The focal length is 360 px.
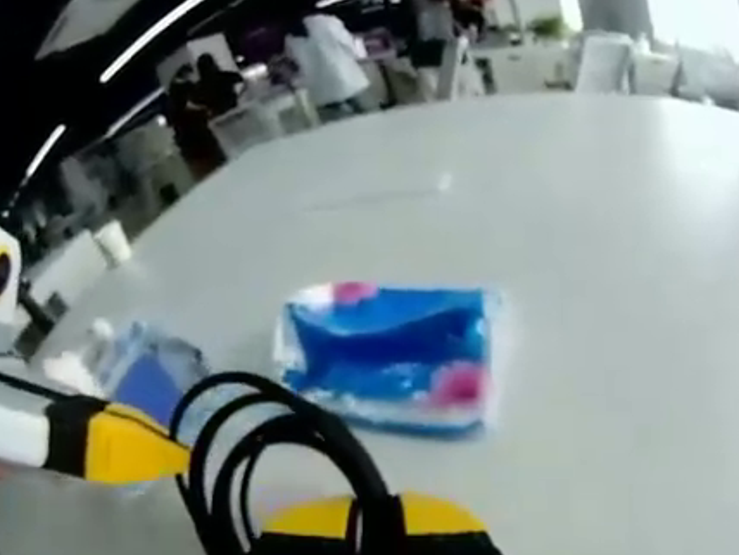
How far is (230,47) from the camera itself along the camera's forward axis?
12.330 feet

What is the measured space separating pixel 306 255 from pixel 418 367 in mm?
209

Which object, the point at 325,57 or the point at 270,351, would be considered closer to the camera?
the point at 270,351

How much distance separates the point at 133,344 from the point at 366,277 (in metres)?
0.252

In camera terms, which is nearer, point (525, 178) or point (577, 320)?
point (577, 320)

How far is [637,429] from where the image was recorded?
0.136m

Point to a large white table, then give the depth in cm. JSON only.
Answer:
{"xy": [663, 260], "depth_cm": 22.1}

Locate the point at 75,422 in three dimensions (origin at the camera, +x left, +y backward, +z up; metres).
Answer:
(0.115, -0.099, -0.050)

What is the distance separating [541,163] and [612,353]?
30.6 cm

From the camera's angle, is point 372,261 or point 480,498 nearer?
point 480,498

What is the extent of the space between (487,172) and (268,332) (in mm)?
317

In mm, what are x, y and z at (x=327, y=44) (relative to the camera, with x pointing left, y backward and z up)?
(241, -1831, 1390)

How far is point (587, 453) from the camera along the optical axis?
0.137 meters

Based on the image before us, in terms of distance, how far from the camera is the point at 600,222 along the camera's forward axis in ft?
0.924

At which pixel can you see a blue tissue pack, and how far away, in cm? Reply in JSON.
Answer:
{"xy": [396, 355], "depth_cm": 20.9}

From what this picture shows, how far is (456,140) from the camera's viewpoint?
555 mm

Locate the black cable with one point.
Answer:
(258,450)

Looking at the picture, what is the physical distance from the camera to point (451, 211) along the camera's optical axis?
1.184 feet

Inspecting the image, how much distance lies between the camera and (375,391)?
0.660 feet

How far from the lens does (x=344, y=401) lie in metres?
0.202
